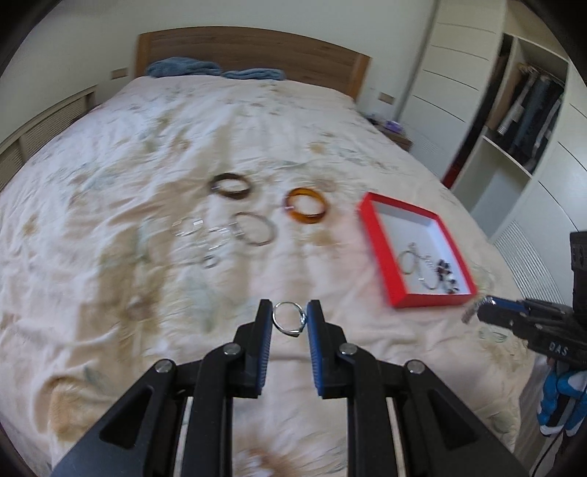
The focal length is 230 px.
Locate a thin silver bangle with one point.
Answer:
(253,233)

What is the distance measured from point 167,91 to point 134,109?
0.36 metres

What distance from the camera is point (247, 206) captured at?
14.06 inches

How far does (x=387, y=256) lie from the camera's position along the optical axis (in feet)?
0.97

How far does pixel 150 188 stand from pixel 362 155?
0.58 m

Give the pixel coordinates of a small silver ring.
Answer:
(288,322)

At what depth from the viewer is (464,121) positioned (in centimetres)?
105.3

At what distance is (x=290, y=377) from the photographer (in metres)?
0.19

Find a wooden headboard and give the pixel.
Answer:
(253, 51)

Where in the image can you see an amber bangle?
[306, 205]

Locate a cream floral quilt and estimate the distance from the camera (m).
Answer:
(109, 183), 0.299 m

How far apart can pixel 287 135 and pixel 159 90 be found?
0.93 metres

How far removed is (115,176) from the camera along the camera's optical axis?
0.31 m

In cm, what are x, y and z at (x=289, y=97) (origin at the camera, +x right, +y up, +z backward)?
(-0.6, 82.9, -105.5)

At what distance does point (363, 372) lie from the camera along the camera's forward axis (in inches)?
2.58

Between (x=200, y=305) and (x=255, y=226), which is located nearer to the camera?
(x=200, y=305)

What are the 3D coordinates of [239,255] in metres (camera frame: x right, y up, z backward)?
(-0.066, -0.011, -0.288)

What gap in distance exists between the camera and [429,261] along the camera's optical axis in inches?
14.33

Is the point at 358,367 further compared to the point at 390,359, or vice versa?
the point at 390,359

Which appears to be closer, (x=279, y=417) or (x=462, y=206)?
(x=279, y=417)

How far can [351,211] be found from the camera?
0.40 m

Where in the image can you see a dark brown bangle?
[230,186]

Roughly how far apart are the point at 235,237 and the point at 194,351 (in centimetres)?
16.5
